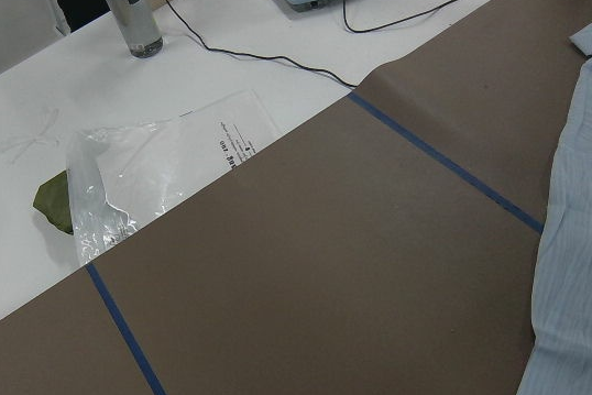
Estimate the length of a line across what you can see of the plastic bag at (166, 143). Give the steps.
Physical size ≈ 35.6 cm
Opposite edges: (70, 205), (248, 91)
Size in the image = √((248 - 70)² + (205 - 91)²) = 211 px
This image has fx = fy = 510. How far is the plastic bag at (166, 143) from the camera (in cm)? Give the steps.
Depth = focal length · physical size / size in the image = 510 · 35.6 / 211 = 86.0 cm
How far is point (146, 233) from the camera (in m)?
0.622
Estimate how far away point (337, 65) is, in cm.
86.8
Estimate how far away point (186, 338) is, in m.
0.533
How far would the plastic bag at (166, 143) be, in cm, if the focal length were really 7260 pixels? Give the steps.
Depth = focal length · physical size / size in the image = 7260 · 35.6 / 211 = 1224.9 cm
